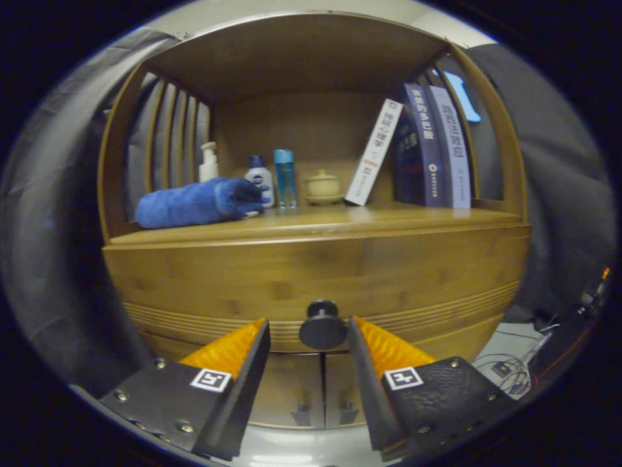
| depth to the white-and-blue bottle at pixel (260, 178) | 0.46 m |
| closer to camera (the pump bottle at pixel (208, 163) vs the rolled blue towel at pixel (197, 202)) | the rolled blue towel |
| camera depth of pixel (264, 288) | 0.17 m |
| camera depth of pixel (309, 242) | 0.17 m |
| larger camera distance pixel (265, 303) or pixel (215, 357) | pixel (265, 303) |
